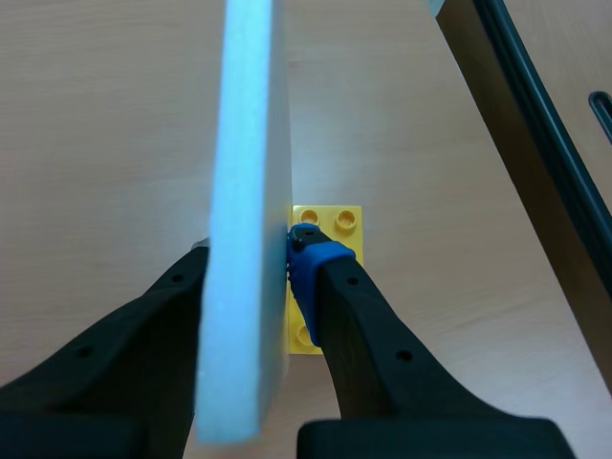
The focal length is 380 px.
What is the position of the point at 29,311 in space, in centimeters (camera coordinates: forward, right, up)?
(17.4, -13.3, -3.9)

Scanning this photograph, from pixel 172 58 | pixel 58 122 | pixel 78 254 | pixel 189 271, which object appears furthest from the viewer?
pixel 172 58

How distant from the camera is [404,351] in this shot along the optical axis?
0.218 feet

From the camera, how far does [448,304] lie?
204 mm

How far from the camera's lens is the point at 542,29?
290 mm

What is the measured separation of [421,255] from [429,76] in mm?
135

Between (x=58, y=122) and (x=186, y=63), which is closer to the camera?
(x=58, y=122)

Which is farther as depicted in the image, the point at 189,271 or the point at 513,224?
the point at 513,224

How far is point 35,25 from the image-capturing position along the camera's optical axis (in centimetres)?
23.3

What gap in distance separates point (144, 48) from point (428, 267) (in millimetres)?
224

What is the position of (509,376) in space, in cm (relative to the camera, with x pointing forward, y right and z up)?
(19.4, 10.3, -7.8)

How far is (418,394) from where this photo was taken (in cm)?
5.7

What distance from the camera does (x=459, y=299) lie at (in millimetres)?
206

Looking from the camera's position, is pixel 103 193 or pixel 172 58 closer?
pixel 103 193

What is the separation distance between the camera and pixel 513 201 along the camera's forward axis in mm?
234

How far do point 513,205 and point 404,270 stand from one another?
0.289 ft

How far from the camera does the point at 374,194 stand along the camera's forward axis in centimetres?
22.3

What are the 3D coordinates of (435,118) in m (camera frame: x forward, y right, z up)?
(0.251, 0.083, 0.074)

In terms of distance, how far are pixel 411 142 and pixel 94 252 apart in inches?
7.65

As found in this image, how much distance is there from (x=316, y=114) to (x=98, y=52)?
0.14m

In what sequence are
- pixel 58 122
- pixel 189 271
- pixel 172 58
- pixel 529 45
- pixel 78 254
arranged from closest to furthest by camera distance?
pixel 189 271, pixel 78 254, pixel 58 122, pixel 172 58, pixel 529 45

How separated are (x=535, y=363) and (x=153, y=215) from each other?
22.0cm

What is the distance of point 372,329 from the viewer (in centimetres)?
7.2
